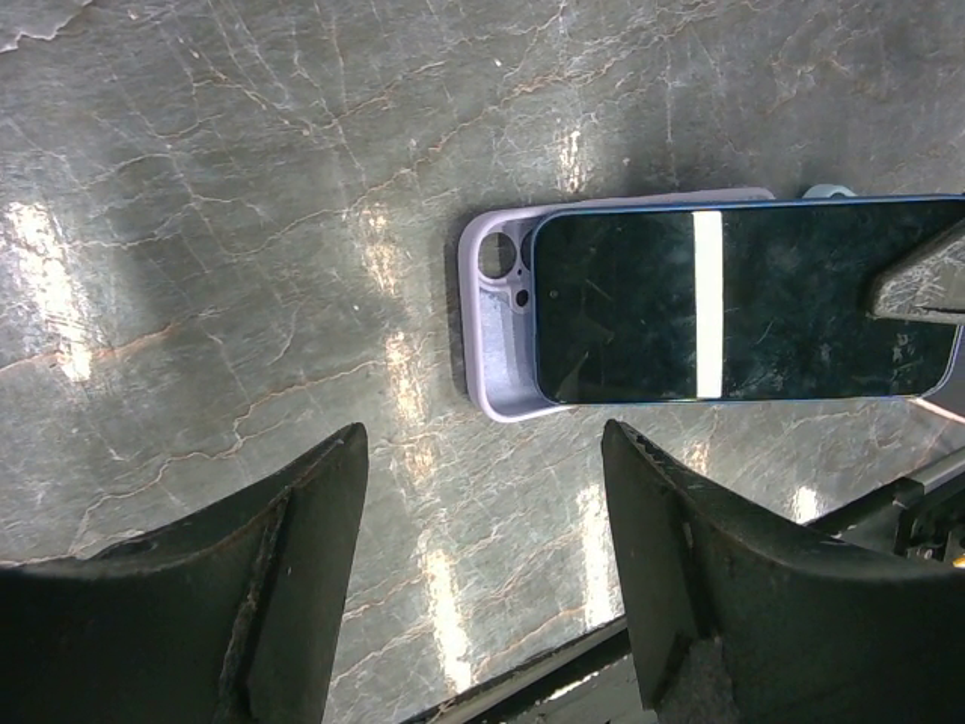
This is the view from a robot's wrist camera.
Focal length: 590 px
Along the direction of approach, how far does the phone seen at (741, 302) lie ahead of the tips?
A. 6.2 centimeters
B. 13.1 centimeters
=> A
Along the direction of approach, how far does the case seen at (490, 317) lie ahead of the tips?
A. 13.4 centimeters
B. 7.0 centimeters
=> B
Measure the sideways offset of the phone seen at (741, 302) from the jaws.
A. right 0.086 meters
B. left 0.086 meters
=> A
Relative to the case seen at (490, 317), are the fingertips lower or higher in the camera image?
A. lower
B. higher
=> A
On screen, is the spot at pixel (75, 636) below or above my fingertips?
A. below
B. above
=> A
